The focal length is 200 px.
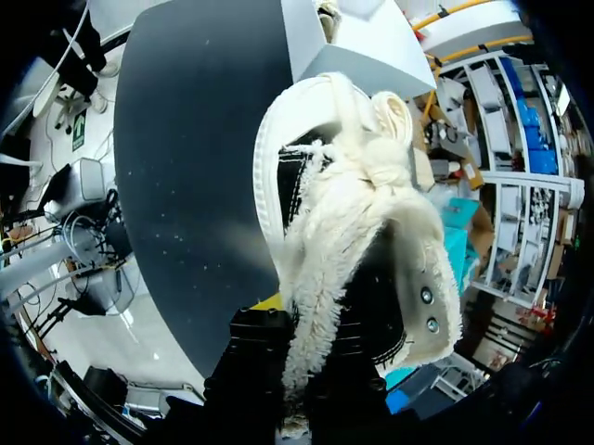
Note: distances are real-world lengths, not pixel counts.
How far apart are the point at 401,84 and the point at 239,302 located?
0.554 meters

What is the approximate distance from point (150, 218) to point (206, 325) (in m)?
0.233

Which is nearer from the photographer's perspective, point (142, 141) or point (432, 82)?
point (142, 141)

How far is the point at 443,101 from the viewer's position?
1.367 m

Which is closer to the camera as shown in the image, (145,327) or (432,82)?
(432,82)

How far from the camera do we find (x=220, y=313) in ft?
1.084

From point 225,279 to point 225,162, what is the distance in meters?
0.205

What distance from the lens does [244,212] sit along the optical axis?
327 mm

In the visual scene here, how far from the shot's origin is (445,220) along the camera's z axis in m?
1.261

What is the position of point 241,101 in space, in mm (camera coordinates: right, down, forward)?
(-101, -212, 296)

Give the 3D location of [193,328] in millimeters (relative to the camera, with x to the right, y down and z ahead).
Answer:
(-213, 222, 314)

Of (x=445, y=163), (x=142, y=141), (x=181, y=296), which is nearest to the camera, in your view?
(x=142, y=141)

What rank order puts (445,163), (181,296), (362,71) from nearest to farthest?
1. (362,71)
2. (181,296)
3. (445,163)

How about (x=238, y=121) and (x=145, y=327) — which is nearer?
(x=238, y=121)

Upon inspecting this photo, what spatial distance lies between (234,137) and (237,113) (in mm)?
47

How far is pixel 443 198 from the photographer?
4.323ft

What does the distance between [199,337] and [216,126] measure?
16.32 inches

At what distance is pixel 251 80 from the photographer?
294 mm

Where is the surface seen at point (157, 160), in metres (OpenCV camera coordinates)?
(-0.240, -0.100, 0.261)

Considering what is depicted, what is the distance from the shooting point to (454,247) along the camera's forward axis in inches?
14.91

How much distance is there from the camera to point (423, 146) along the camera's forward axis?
1342 mm

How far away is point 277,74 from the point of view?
30.8 cm

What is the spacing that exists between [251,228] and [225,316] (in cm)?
18.6
